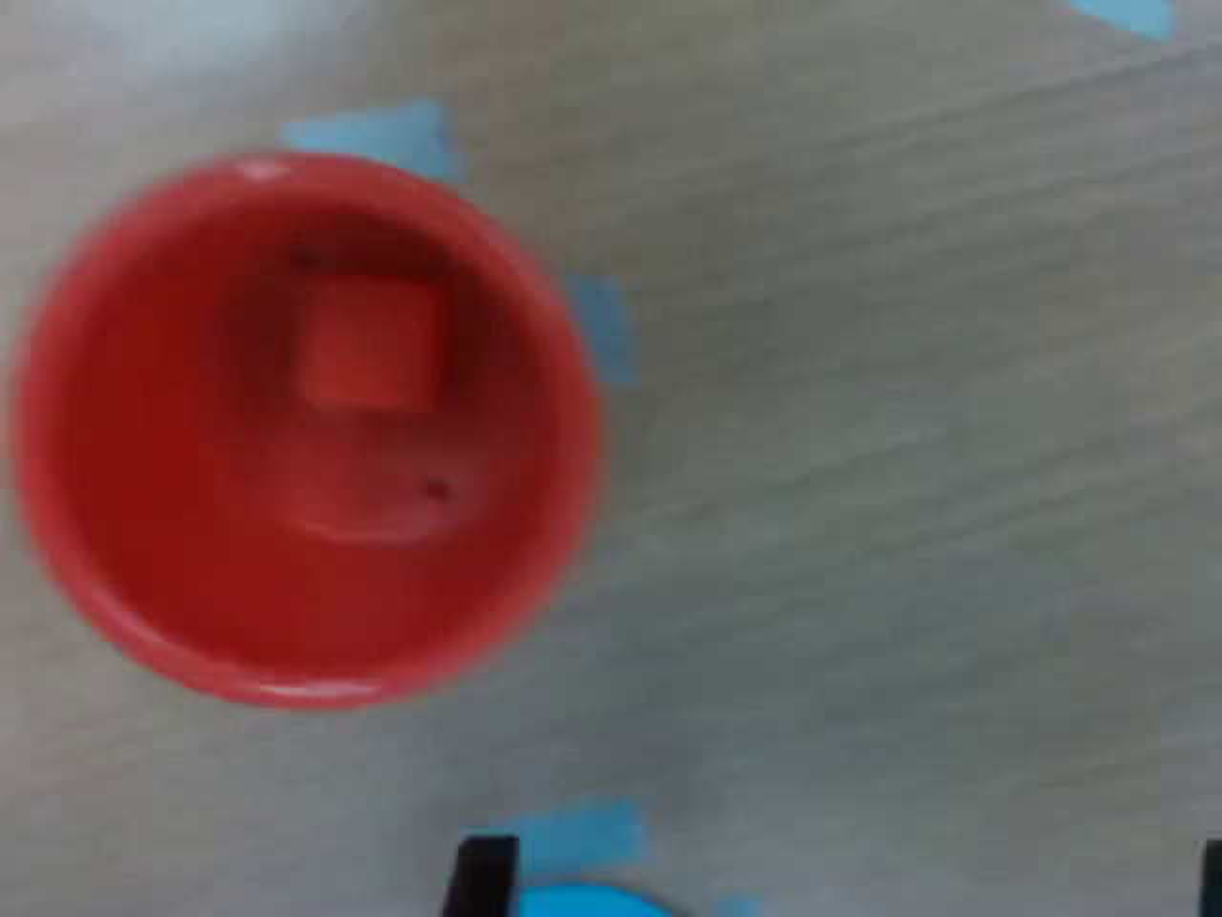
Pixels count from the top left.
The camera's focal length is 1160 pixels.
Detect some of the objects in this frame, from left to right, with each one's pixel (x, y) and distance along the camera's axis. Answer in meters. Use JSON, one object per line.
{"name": "red bowl", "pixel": [237, 537], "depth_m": 0.242}
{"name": "red cube", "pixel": [365, 342], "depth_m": 0.227}
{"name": "blue tape", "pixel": [413, 136], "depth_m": 0.249}
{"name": "blue tape", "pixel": [598, 306], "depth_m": 0.260}
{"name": "blue tape", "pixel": [604, 833], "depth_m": 0.297}

